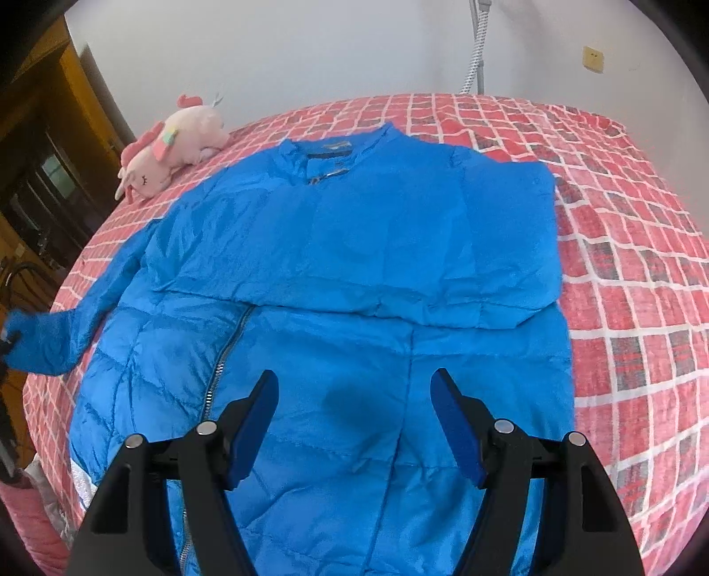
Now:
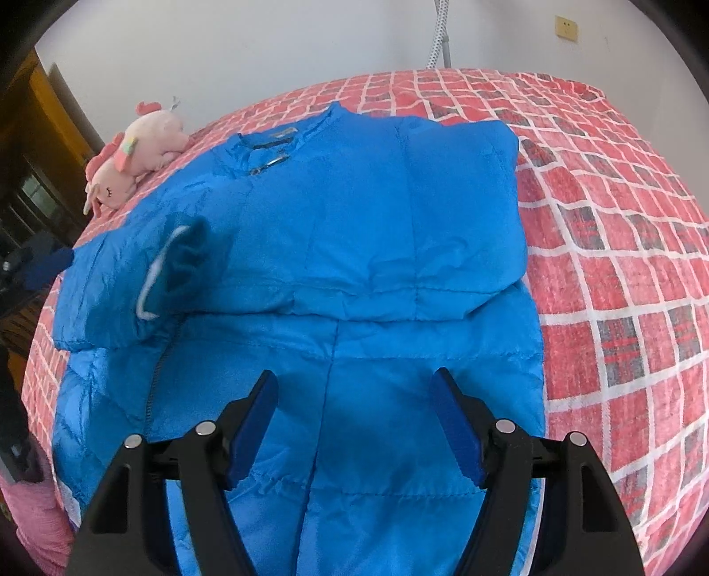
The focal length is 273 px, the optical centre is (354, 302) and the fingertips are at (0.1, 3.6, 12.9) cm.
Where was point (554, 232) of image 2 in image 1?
[579, 263]
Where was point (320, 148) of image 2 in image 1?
[379, 166]
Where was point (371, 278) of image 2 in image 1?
[444, 291]
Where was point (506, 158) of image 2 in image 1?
[549, 198]
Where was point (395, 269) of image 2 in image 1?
[464, 285]
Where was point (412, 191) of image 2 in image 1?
[470, 218]
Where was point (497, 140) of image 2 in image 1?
[541, 181]
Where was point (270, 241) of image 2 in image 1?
[343, 247]
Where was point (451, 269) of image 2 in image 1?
[507, 289]
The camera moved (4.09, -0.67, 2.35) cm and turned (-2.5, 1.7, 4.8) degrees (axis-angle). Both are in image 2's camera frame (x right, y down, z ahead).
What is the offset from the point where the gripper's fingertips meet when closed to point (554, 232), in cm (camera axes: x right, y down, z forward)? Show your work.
Same point in image 1: (579, 263)
Lens distortion: too large to triangulate
Estimated depth ≈ 15.7 cm
Right of the camera ≈ 14.8 cm
Down from the camera ≈ -5.2 cm
From the fingertips = (right, down, depth) - fingertips = (14.8, -5.2, 15.7) - (0.1, 3.6, 12.9) = (14.7, -8.8, 2.8) cm
Between the fingers? no
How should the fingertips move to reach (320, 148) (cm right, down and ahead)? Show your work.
Same point in image 1: (379, 166)
Lens distortion: too large to triangulate
Estimated depth ≈ 24.5 cm
Right of the camera ≈ -3.5 cm
Down from the camera ≈ -15.7 cm
From the fingertips = (right, down, depth) - fingertips = (-3.5, -15.7, 24.5) - (0.1, 3.6, 12.9) = (-3.6, -19.3, 11.6) cm
Between the fingers? no
